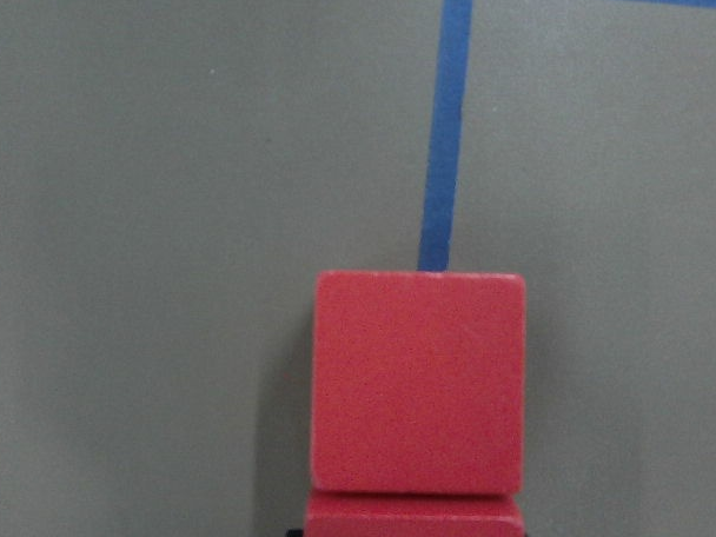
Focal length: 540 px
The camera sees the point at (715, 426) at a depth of 17.5cm.
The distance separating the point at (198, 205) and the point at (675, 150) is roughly 15.7cm.
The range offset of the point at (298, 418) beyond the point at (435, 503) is 4.9cm.
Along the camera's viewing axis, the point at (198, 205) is 17.6cm out.
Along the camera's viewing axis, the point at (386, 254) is 17.6cm out.
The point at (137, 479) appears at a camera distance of 17.3cm.
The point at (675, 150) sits 17.8cm from the camera.
